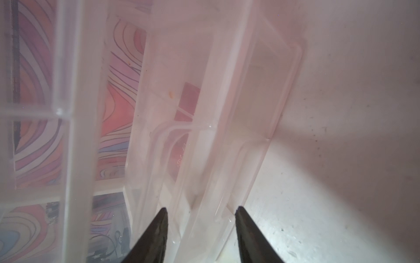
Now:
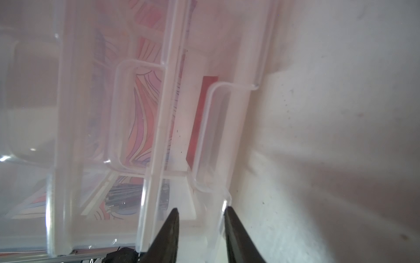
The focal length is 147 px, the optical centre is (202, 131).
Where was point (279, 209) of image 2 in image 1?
[300, 237]
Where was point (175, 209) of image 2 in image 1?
on the gripper
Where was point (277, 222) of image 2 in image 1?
[298, 248]
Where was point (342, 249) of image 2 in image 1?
out of view
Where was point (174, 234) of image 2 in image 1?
on the gripper
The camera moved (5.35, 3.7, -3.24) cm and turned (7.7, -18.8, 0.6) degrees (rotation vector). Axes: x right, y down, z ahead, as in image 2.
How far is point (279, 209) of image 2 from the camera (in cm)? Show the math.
Same point in image 1: (300, 237)
Lens distortion: small, but non-square pixels can throw off triangulation
Depth by eye ≈ 10.5 cm
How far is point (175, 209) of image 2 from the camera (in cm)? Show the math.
Same point in image 1: it moves with the camera, so can't triangulate
Depth by eye ≈ 9.1 cm
